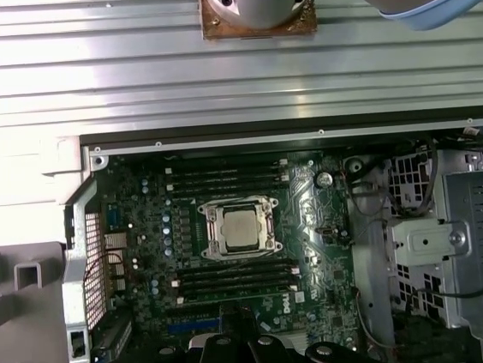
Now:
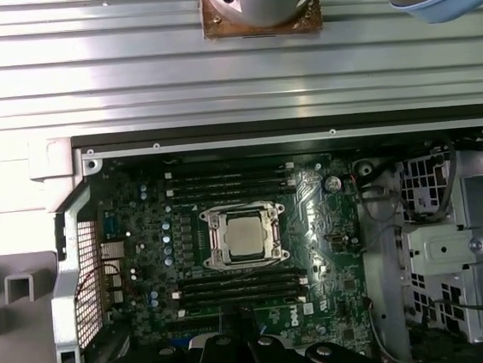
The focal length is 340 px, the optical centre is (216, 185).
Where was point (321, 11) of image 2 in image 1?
[316, 14]
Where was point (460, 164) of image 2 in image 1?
[442, 162]
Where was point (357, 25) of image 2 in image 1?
[350, 27]
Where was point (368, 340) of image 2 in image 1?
[355, 326]
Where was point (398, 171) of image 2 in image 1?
[387, 168]
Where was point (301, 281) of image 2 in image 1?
[293, 271]
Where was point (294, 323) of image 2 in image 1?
[286, 311]
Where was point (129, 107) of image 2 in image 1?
[131, 105]
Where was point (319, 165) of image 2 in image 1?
[311, 161]
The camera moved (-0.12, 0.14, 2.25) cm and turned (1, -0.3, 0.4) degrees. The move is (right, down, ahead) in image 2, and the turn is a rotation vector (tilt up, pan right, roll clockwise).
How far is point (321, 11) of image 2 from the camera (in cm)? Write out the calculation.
Same point in image 1: (316, 14)
Lens distortion: small
Without the rotation = (316, 14) rotated by (-1, 0.3, -0.4) degrees = (316, 20)
Shift in y = 20 - 11 = 9 px, too small to triangulate
Depth ≈ 44.9 cm
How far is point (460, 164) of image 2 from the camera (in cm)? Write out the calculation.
Same point in image 1: (442, 162)
Lens distortion: small
Without the rotation = (442, 162) rotated by (-1, 0.3, -0.4) degrees = (444, 166)
Shift in x = 444 - 460 = -16 px
Pixels from centre = 444 - 216 = 228 px
Depth = (focal length · move right - pixels from centre · move ahead) / shift = (340 · (-0.12) - 228 · 2.25) / (-16) = (-40.8 - 513) / (-16) = -553.8 / (-16) = 34.6 cm
